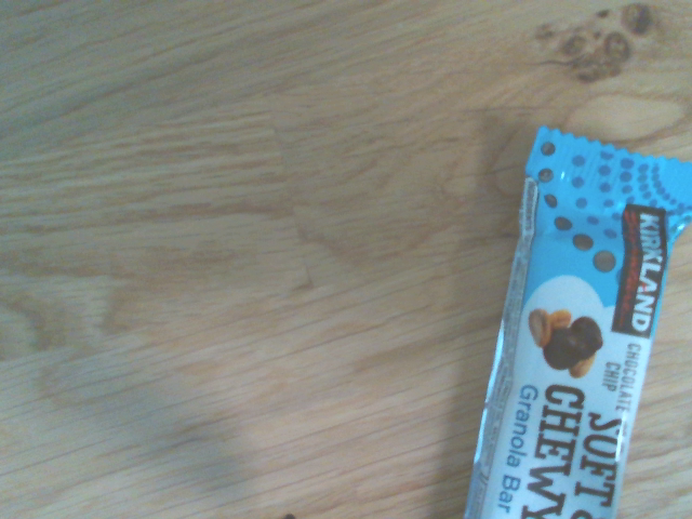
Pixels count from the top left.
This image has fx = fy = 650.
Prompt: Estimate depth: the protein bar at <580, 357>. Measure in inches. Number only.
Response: 5.9

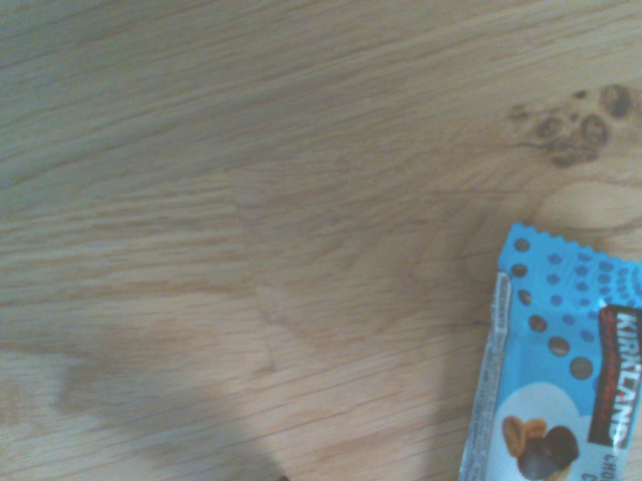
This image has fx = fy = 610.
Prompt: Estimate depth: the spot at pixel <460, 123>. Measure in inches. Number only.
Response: 5.9

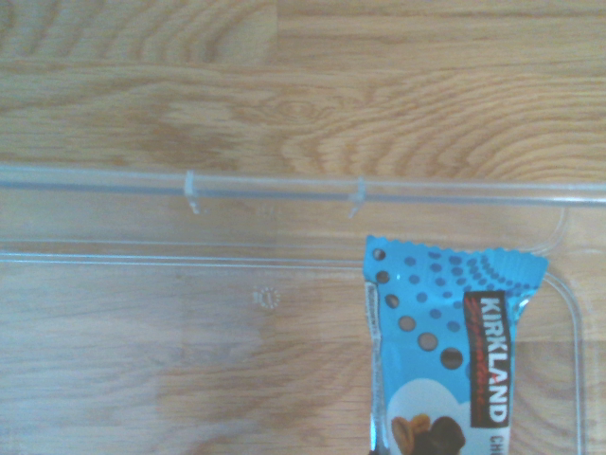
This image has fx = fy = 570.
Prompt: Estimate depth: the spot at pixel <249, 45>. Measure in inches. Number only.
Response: 8.3

